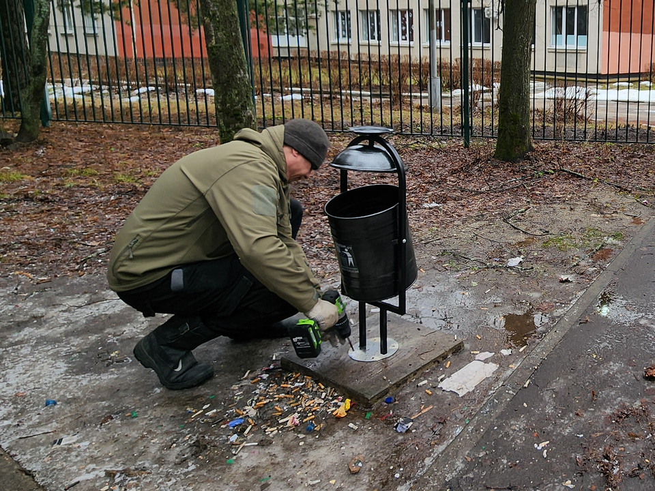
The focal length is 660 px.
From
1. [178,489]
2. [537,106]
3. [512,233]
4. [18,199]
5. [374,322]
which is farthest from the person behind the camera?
[537,106]

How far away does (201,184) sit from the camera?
10.2 ft

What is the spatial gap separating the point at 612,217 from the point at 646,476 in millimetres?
3735

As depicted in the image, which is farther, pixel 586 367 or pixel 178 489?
pixel 586 367

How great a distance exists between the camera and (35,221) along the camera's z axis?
6.35 meters

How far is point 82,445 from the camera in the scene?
117 inches

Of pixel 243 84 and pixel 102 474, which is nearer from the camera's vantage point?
pixel 102 474

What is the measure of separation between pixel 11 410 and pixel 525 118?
6256mm

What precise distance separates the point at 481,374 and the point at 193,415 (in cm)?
146

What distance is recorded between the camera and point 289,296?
10.0ft

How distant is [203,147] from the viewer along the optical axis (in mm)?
9000

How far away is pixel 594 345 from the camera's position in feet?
11.9

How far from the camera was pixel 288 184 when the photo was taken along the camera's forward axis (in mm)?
3373

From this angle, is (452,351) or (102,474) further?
(452,351)

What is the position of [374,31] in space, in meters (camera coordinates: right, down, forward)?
(1.48, -6.66, 20.50)

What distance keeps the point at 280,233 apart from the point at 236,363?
0.82 m

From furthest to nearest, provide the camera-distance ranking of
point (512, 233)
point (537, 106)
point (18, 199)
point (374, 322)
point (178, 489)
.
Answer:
point (537, 106), point (18, 199), point (512, 233), point (374, 322), point (178, 489)

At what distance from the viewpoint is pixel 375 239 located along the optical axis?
3178mm

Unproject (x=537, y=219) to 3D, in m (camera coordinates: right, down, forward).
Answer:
(1.89, -0.24, 5.93)

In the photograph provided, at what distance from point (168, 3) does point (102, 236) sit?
20.3ft

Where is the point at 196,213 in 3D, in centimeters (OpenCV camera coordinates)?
(-63, -15, 316)

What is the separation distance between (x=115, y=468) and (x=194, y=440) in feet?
1.16

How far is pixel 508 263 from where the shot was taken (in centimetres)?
488
